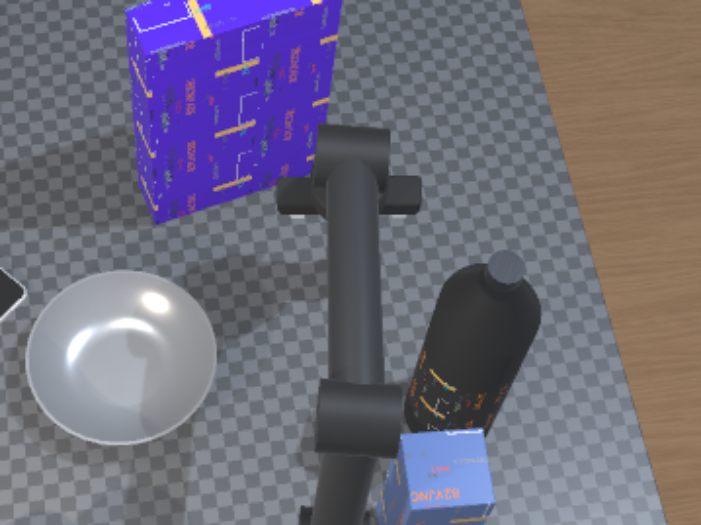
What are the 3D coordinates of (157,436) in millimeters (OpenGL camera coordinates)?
(-181, -163, -1350)

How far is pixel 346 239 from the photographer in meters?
1.13

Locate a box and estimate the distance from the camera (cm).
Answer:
(231, 84), 132.6 cm

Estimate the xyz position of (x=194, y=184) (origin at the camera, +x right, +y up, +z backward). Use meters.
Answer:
(-0.158, 0.079, -1.456)

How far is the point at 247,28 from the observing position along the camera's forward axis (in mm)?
1259

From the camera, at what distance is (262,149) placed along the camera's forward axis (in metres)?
1.45

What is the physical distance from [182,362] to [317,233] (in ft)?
0.67

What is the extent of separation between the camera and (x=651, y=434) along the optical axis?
2465 mm

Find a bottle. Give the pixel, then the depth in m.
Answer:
(473,346), 1.202 m

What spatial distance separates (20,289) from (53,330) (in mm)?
65

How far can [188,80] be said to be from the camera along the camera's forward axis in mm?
1291

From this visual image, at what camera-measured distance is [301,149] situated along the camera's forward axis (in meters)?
1.49

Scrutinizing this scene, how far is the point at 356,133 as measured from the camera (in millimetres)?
1185

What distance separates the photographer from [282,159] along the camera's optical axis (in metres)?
1.49

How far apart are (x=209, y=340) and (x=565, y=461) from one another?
0.36m
